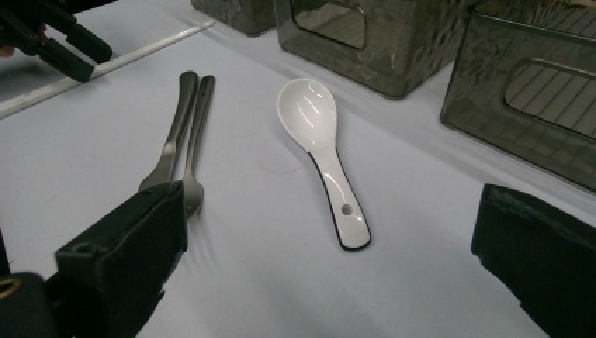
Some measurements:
Question: Checking: how far is pixel (506, 237) from my camera right now?
[A] 75 millimetres
[B] 116 millimetres
[C] 282 millimetres
[D] 181 millimetres
Answer: A

Question: Tell me the distance from the viewpoint to pixel (134, 238).
[A] 62 millimetres
[B] 98 millimetres
Answer: A

Question: depth of pixel (132, 162)
[A] 61 millimetres
[B] 94 millimetres
[C] 145 millimetres
[D] 225 millimetres
Answer: D

Question: Estimate the distance that separates pixel (488, 59) and pixel (69, 127).
[A] 207 millimetres
[B] 133 millimetres
[C] 85 millimetres
[D] 322 millimetres
Answer: D

